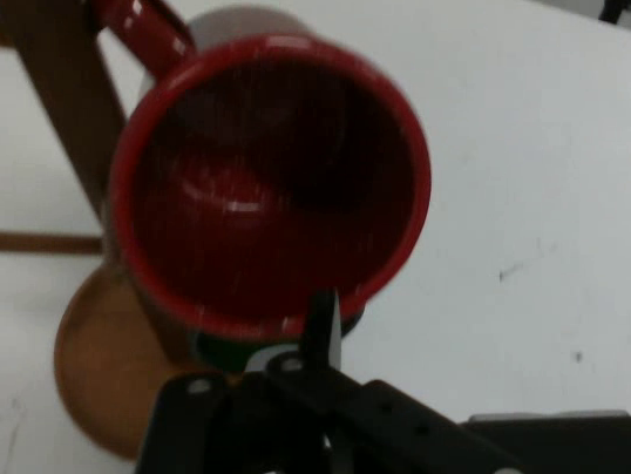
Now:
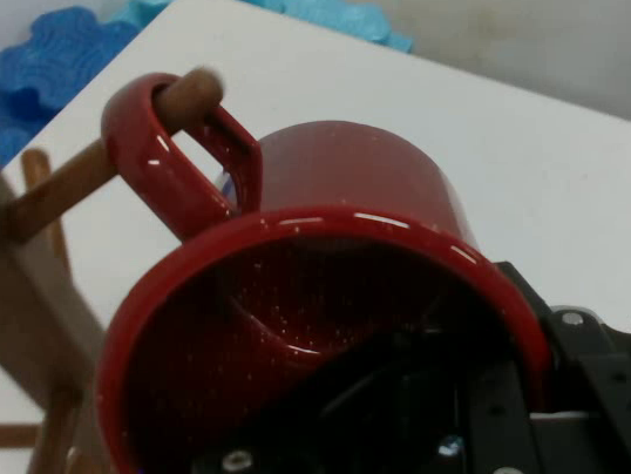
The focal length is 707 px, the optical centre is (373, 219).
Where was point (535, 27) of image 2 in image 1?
out of view
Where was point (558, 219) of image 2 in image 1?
[491, 92]
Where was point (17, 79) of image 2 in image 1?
out of view
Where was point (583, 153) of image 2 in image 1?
[511, 34]
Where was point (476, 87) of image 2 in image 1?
out of view
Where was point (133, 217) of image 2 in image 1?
hidden
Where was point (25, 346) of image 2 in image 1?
[87, 140]
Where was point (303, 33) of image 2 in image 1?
out of view
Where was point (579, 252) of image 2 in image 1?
[509, 119]
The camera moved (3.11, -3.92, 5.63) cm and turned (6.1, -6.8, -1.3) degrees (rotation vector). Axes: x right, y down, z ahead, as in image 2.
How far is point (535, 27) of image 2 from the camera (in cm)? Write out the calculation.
Match in image 1: out of view, so can't triangulate
Depth by eye ~ 102.5 cm
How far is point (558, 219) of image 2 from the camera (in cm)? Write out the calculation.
Match in image 1: (491, 92)
Lens distortion: small
With the camera's turn undone = (491, 92) rotated by (-6.1, 6.8, 1.3) degrees = (579, 170)
Parallax in y = 170 - 219 = -49 px
Pixels from centre = 170 - 219 = -49 px
Depth = (focal length * move down - pixels from centre * move ahead) / parallax = (707 * (-3.92) - (-49) * 5.63) / (-49) = (-2771.44 - (-275.87)) / (-49) = -2495.57 / (-49) = 50.9 cm
